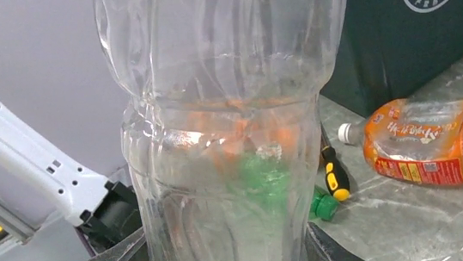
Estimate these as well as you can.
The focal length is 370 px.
If the camera had to face away from the yellow-handled screwdriver at (334, 176), which way would it rotate, left or right?
Answer:
left
Turning the camera which way, right or left, would succeed in moving the orange bottle at (428, 141) toward the centre of the frame?
Answer:
right
Suppose a half-photo thumbnail must exclude the yellow-handled screwdriver at (334, 176). Which half, left or right, should it show?
Answer:
left
If you cut the photo in half but wanted to keep the orange bottle at (428, 141), which half would you keep, right or left?
Answer:
right
